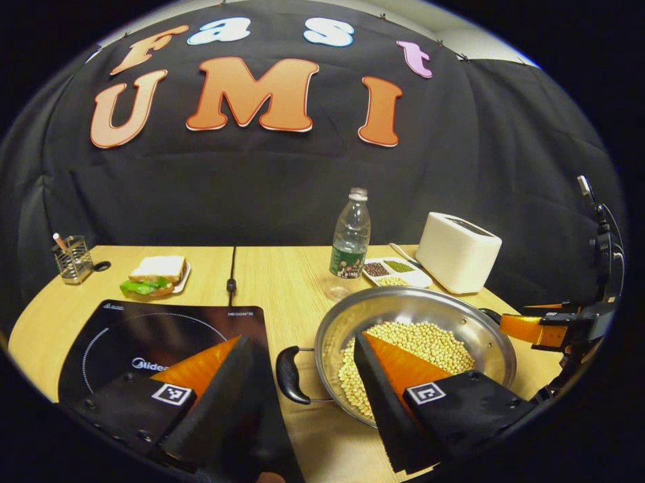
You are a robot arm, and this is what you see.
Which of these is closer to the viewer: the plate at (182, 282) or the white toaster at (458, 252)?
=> the plate
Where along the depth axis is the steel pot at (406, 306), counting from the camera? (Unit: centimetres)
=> 34.4 cm
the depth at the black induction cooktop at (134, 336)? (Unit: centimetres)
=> 18.0 cm
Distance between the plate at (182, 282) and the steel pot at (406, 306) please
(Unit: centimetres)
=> 43.8 cm
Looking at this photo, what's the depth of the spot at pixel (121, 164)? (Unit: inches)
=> 16.5 in
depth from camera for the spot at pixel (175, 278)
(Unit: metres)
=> 0.346 m
